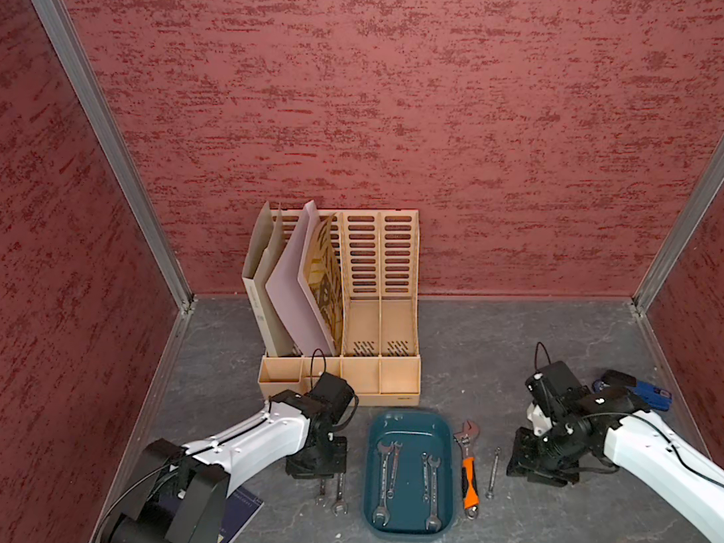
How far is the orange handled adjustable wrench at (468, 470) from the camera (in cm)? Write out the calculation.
Edges: (466, 421), (469, 519)
Physical size: about 19.3 cm
Apparent size = sqrt((469 - 466)^2 + (519 - 421)^2) = 98 px
Focal length: about 480 px
Depth = focal length * physical size / apparent size = 480 * 19.3 / 98 = 94.5 cm
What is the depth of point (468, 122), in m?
0.909
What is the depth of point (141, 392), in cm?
108.3
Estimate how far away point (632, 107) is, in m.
0.892
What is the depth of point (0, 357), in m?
0.684
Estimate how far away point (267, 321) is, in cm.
91.6
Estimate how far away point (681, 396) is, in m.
1.111
